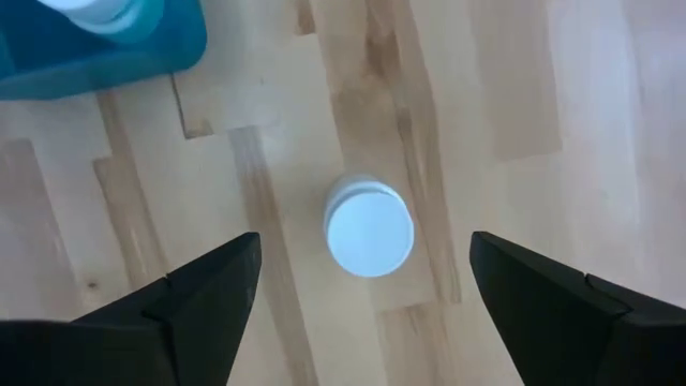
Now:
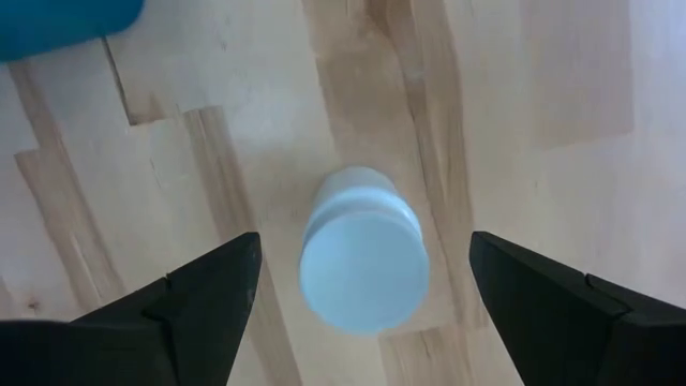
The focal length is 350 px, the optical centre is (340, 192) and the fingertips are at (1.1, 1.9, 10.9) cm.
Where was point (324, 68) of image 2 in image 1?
[335, 99]
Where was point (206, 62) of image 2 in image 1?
[247, 93]
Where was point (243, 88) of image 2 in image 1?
[273, 114]
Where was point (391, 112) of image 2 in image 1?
[385, 132]
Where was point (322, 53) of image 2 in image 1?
[334, 88]
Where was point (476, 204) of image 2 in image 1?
[450, 205]
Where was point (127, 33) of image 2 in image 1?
[189, 71]
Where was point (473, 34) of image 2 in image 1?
[444, 78]
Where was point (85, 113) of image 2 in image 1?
[151, 129]
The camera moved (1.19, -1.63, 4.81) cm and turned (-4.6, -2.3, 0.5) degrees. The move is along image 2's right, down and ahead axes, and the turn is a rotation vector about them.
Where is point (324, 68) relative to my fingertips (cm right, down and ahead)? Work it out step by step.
In image 1: (335, 99)
Lens distortion: small
Corrected for the turn = (335, 99) rotated by (4.6, 2.3, -0.5) degrees = (348, 68)
Disparity in x = 348 - 324 = 24 px
Pixels from centre = 348 - 340 = 8 px
Depth = (focal length * move right - pixels from centre * move ahead) / disparity = (350 * 1.19 - 8 * 4.81) / 24 = (416.5 - 38.48) / 24 = 378.02 / 24 = 15.8 cm
Right of the camera = (x - centre x) * depth / focal length = (324 - 340) * 15.8 / 350 = -0.7 cm
Down from the camera = (y - centre y) * depth / focal length = (68 - 192) * 15.8 / 350 = -5.6 cm
From the fingertips = (right, down, depth) - fingertips = (-0.7, -5.6, 15.8) - (1.1, 1.9, 10.9) = (-1.8, -7.5, 4.9) cm
Between the fingers? no
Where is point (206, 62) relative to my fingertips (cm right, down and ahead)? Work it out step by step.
In image 1: (247, 93)
Lens distortion: small
Corrected for the turn = (247, 93) rotated by (4.6, 2.3, -0.5) degrees = (259, 64)
Disparity in x = 259 - 206 = 53 px
Pixels from centre = 259 - 340 = -81 px
Depth = (focal length * move right - pixels from centre * move ahead) / disparity = (350 * 1.19 - (-81) * 4.81) / 53 = (416.5 - (-389.61)) / 53 = 806.11 / 53 = 15.2 cm
Right of the camera = (x - centre x) * depth / focal length = (206 - 340) * 15.2 / 350 = -5.8 cm
Down from the camera = (y - centre y) * depth / focal length = (62 - 192) * 15.2 / 350 = -5.6 cm
From the fingertips = (right, down, depth) - fingertips = (-5.8, -5.6, 15.2) - (1.1, 1.9, 10.9) = (-6.9, -7.5, 4.3) cm
Between the fingers? no
